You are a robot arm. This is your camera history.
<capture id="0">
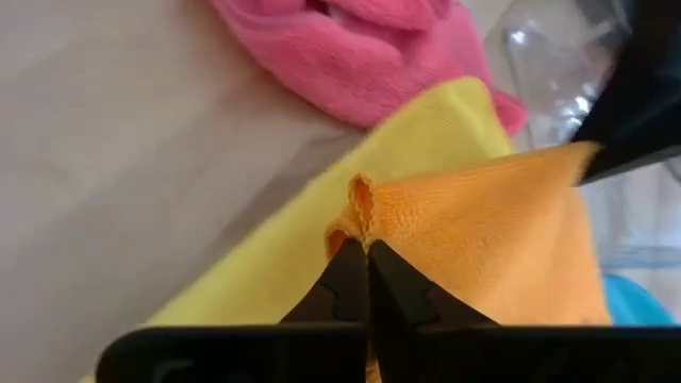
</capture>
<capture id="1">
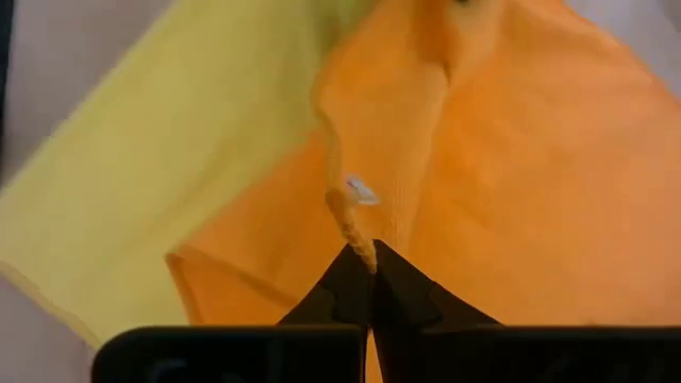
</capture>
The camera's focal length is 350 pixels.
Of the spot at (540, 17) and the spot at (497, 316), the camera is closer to the spot at (497, 316).
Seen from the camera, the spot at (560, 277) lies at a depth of 18.0 centimetres.
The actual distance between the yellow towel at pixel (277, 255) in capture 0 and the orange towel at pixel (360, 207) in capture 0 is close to 5.7 centimetres.
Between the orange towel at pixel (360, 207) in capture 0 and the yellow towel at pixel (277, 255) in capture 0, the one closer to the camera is the orange towel.
